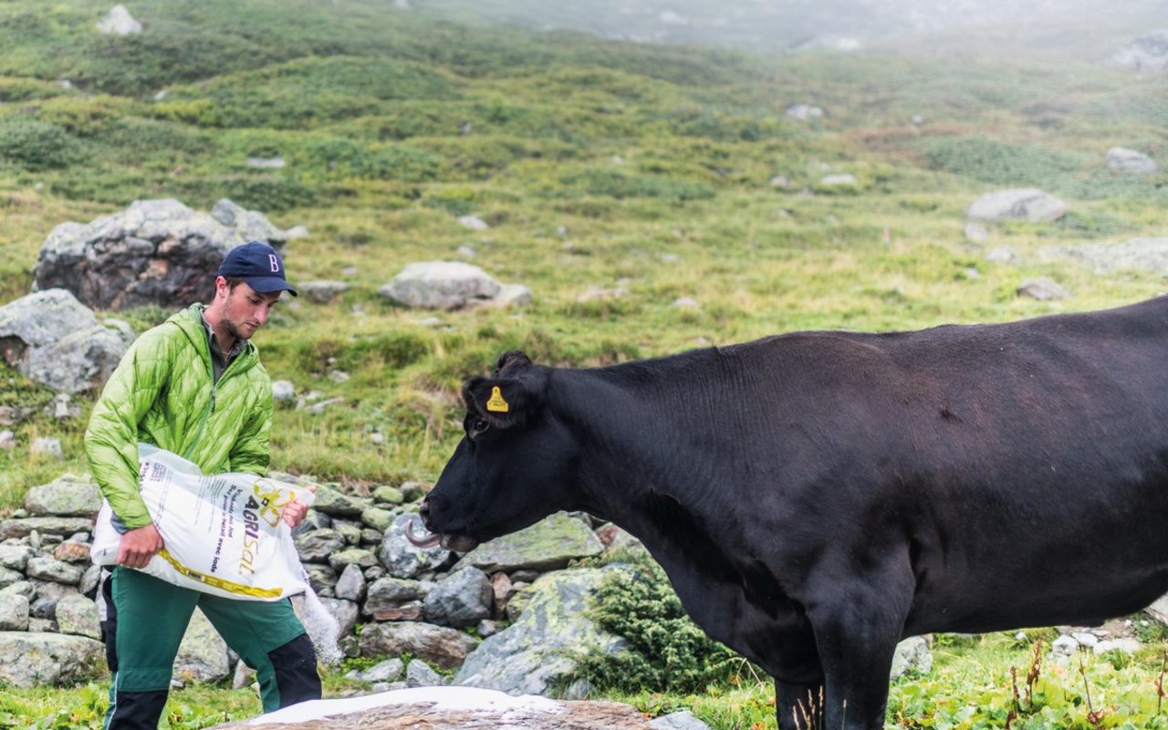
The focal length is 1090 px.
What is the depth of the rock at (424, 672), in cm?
966.4
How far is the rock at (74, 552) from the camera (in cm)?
1068.8
